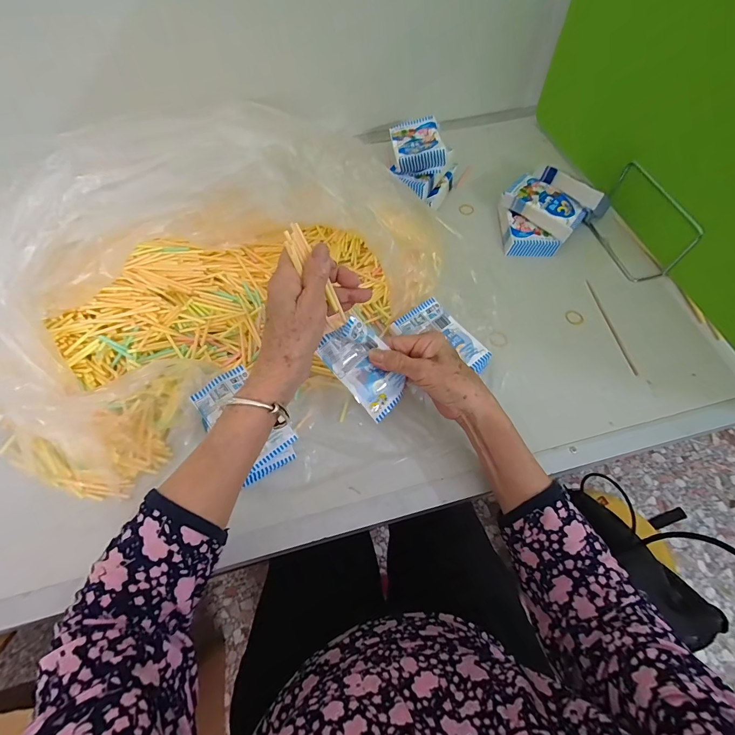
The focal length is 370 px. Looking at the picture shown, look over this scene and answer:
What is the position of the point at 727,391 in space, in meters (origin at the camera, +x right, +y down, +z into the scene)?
(0.421, 0.028, 0.430)

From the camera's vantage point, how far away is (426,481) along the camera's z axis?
1.270 feet

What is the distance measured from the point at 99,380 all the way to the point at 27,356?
6.7 centimetres

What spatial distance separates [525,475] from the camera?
0.328 meters

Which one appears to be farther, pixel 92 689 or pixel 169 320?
pixel 169 320

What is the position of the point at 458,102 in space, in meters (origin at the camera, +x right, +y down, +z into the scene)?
(0.168, -0.490, 0.679)

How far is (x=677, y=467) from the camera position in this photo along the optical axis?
87.7cm

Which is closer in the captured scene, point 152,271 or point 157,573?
point 157,573

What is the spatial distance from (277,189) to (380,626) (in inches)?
19.37

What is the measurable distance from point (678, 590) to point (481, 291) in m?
0.594

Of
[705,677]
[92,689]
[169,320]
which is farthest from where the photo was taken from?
[169,320]

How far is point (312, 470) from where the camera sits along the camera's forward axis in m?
0.391

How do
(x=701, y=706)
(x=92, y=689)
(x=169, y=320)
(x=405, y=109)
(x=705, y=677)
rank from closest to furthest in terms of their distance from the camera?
(x=92, y=689), (x=701, y=706), (x=705, y=677), (x=169, y=320), (x=405, y=109)

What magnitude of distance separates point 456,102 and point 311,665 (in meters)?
0.878

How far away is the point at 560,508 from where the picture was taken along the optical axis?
321 millimetres

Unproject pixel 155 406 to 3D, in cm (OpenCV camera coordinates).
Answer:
(-23.2, 4.2, 40.1)

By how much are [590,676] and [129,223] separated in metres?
0.592

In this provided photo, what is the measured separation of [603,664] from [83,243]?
2.045 feet

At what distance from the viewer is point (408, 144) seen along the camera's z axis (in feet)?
1.743

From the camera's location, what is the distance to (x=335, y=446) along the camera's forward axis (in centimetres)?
40.2

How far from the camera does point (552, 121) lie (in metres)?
0.637

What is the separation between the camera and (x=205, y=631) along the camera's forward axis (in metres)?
0.747

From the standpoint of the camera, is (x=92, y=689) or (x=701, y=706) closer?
(x=92, y=689)
